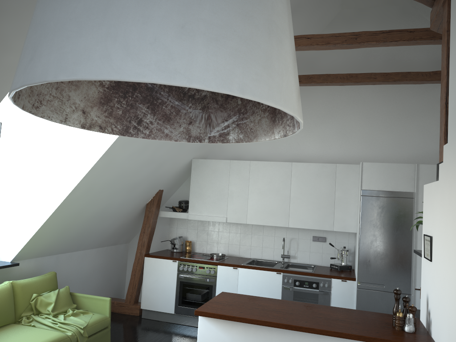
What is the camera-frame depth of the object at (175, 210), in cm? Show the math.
Edges: (169, 208), (187, 212)
Actual size across the view ~ 29.2 cm
Size in pixels = sqrt((187 - 169)**2 + (212 - 208)**2) = 18 px
Focal length ~ 390 px
Distance from the camera = focal length * actual size / size in pixels = 390 * 29.2 / 18 = 632.7 cm
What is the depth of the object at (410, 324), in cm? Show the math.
Edges: (409, 313), (409, 333)
Actual size across the view ~ 14.2 cm
Size in pixels = 333 - 313 = 20 px
Distance from the camera = focal length * actual size / size in pixels = 390 * 14.2 / 20 = 276.9 cm
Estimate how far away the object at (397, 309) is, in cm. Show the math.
Edges: (396, 287), (394, 326)
Actual size across the view ~ 29.2 cm
Size in pixels = sqrt((396 - 394)**2 + (326 - 287)**2) = 39 px
Distance from the camera = focal length * actual size / size in pixels = 390 * 29.2 / 39 = 292.0 cm
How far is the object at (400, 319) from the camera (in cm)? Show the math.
Edges: (399, 308), (398, 330)
Actual size across the view ~ 16.2 cm
Size in pixels = sqrt((399 - 398)**2 + (330 - 308)**2) = 22 px
Distance from the camera = focal length * actual size / size in pixels = 390 * 16.2 / 22 = 287.2 cm
